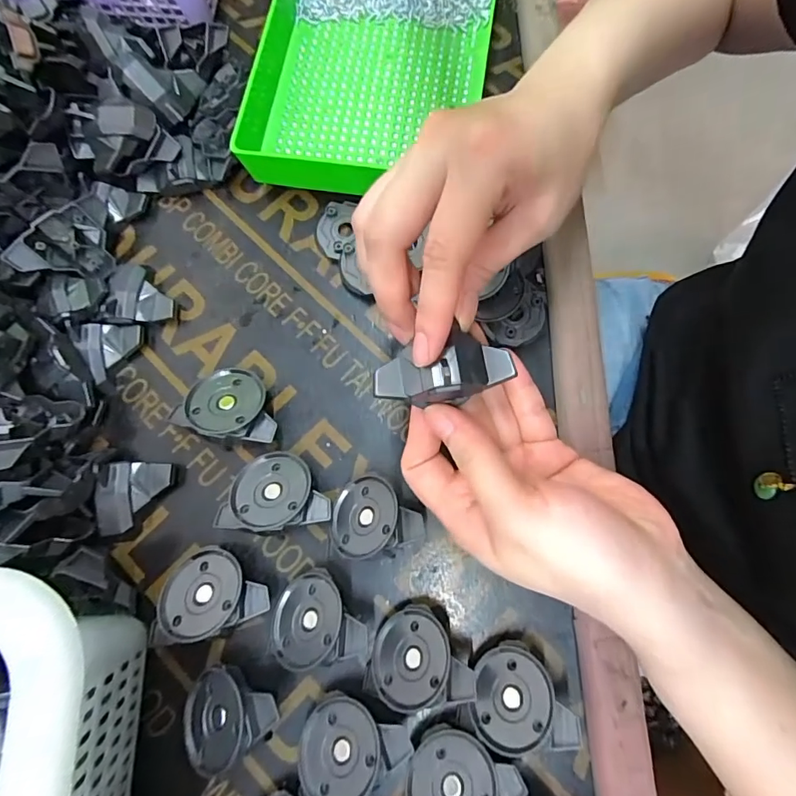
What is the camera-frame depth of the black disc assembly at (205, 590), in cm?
24.0
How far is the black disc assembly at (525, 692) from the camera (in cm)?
22.9
